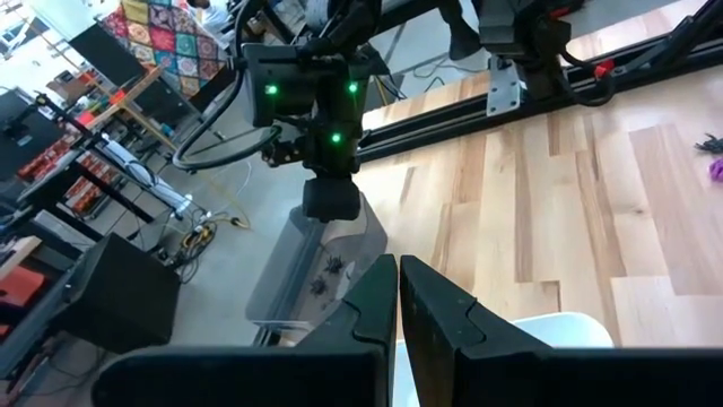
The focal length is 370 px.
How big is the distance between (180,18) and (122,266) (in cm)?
438.2

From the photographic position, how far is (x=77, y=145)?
9.284ft

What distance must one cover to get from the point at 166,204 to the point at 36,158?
3.240ft

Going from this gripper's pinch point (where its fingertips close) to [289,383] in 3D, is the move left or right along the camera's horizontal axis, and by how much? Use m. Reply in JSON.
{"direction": "left", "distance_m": 0.017}

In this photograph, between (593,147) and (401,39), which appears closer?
(593,147)

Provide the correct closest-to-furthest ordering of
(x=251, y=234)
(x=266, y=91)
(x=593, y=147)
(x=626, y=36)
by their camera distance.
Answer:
1. (x=266, y=91)
2. (x=593, y=147)
3. (x=626, y=36)
4. (x=251, y=234)

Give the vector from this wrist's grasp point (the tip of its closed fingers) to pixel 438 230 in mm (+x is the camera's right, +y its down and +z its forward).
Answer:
(90, 12, 384)

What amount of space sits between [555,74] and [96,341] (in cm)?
248.4

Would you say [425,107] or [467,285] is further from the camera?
[425,107]

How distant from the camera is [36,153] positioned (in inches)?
107.21

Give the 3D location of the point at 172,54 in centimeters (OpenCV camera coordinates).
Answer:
(-275.0, -217.1, 518.3)

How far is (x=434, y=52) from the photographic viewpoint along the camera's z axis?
9.355ft

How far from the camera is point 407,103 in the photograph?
0.767 metres

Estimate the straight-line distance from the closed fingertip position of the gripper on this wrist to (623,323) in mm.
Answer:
303

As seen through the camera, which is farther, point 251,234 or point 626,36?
point 251,234

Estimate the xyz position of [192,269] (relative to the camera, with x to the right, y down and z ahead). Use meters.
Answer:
(-1.256, 0.457, 2.659)

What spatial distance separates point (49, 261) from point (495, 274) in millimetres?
3234

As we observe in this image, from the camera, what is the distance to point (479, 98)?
2.016ft

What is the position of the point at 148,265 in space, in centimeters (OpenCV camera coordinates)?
(-145.7, 39.2, 244.9)

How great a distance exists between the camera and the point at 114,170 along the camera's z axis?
351.8 cm

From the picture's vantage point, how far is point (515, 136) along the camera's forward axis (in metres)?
0.531

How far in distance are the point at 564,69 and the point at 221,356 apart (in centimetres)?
62.5

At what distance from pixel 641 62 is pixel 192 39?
607.2cm

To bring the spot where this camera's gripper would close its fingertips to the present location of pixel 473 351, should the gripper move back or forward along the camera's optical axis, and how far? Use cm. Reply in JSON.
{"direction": "back", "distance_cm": 5.4}

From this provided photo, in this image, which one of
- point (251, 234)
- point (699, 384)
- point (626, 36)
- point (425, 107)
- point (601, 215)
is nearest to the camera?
point (699, 384)

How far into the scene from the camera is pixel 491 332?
0.062m

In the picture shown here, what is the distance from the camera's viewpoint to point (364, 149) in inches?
27.71
